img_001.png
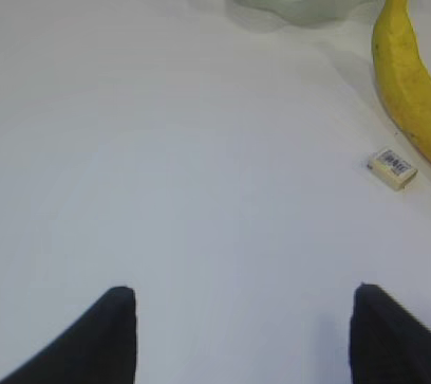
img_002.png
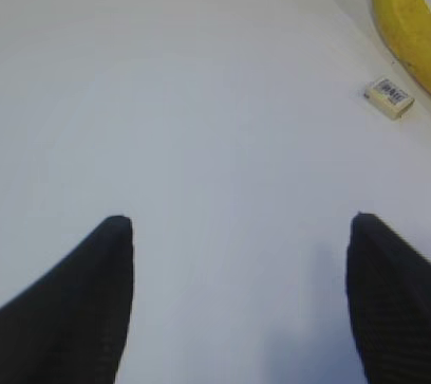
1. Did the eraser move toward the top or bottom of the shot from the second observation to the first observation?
bottom
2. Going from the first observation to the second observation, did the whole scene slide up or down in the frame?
up
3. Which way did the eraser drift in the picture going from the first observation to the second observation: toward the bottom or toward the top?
toward the top
